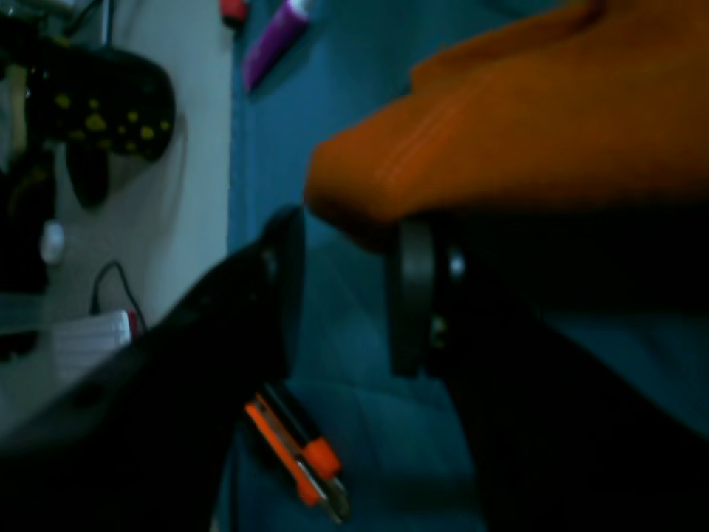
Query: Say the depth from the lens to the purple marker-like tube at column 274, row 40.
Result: Approximately 9.9 inches
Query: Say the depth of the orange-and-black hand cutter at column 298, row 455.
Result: Approximately 8.4 inches
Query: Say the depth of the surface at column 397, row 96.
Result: Approximately 7.7 inches
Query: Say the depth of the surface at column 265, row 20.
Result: Approximately 11.1 inches
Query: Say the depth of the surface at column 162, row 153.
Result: Approximately 15.5 inches
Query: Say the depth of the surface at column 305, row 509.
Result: Approximately 8.7 inches
